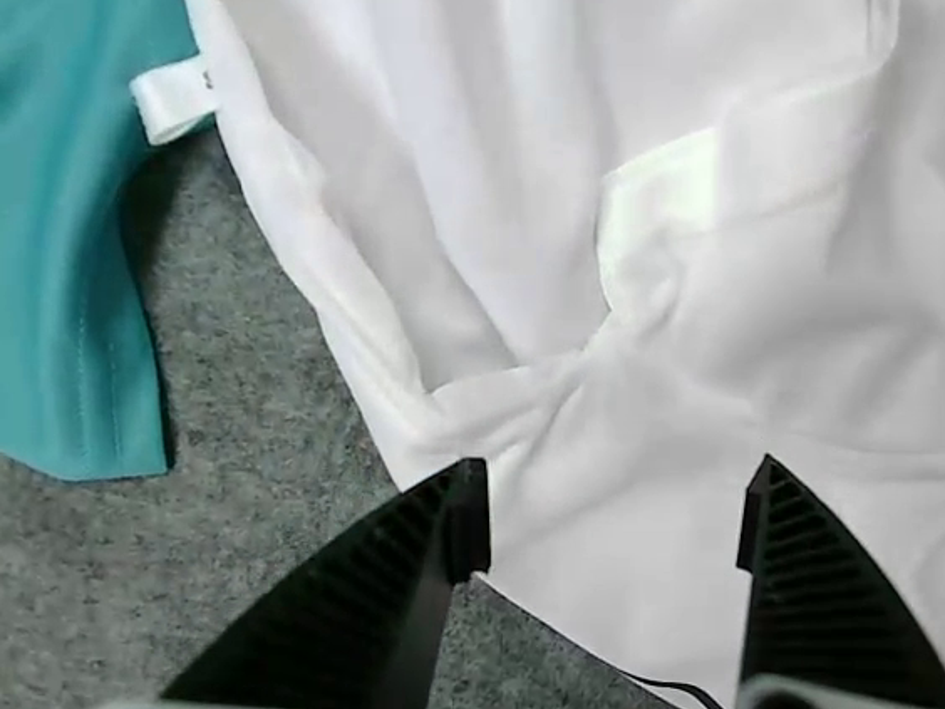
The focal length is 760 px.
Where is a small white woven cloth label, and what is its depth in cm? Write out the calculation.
Position in the image: (170, 101)
Edge pixels: (140, 112), (212, 89)
Size in pixels = sqrt((212 - 140)^2 + (112 - 89)^2) = 76 px
True size ≈ 1.6 cm
Depth = focal length * true size / size in pixels = 760 * 1.6 / 76 = 16.0 cm
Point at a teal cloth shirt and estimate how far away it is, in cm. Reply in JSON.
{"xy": [67, 215], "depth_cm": 16.8}
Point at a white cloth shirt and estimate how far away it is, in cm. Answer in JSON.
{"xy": [704, 265], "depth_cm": 18.2}
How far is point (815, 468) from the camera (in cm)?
19.5
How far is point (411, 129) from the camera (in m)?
0.17
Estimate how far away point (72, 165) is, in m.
0.17
